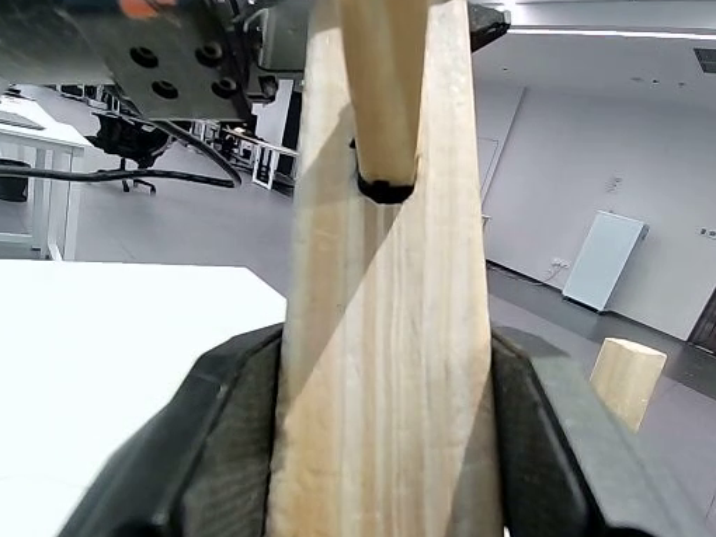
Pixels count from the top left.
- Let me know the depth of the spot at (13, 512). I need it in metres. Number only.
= 0.298
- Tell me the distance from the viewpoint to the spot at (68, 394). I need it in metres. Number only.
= 0.422
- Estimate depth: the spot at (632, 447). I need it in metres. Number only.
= 0.057
